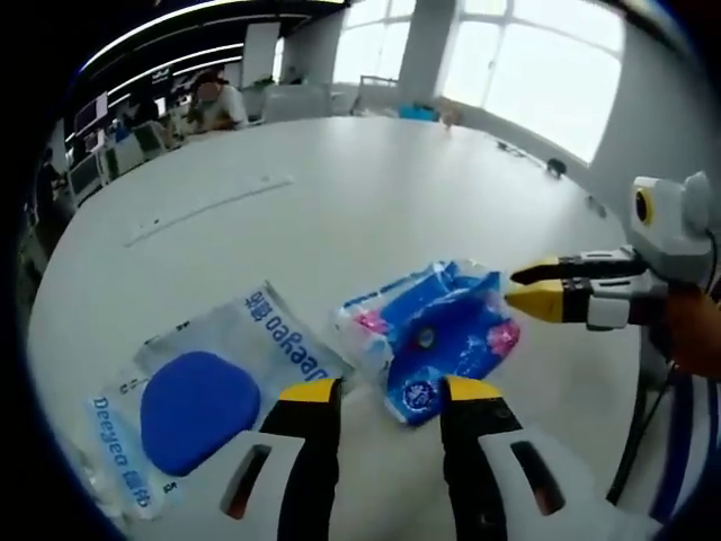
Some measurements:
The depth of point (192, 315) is 6.1 inches.
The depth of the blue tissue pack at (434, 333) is 6.6 inches.
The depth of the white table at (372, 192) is 13.4 inches.
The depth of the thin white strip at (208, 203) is 10.7 inches.
